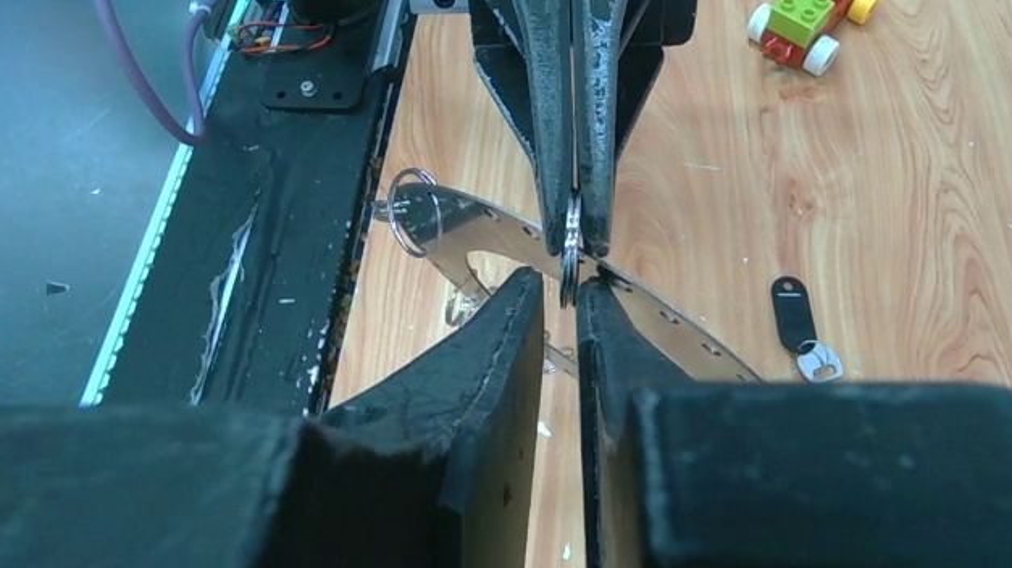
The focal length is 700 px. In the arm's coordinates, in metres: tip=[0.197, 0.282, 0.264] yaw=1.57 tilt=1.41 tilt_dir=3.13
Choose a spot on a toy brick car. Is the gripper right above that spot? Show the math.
Toy brick car: pixel (791, 25)
Where the gripper would land: (559, 286)
Gap right in the image ≈ 0.150 m
Gap up in the image ≈ 0.282 m
Image right, in the arm's axes = (cos(yaw), sin(yaw)) = (cos(1.57), sin(1.57)) = (0.001, 1.000)
Image up, in the arm's axes = (-sin(yaw), cos(yaw)) = (-1.000, 0.001)
Move = gap right × image right + gap up × image up = 0.150 × (0.001, 1.000) + 0.282 × (-1.000, 0.001) = (-0.282, 0.150) m
New position = tip + move = (0.197, 0.282) + (-0.282, 0.150) = (-0.085, 0.432) m
Distance to move = √((-0.282)² + 0.150²) = 0.319 m
Lined up (within 0.02 m)? 0.319 ≥ 0.02, so no
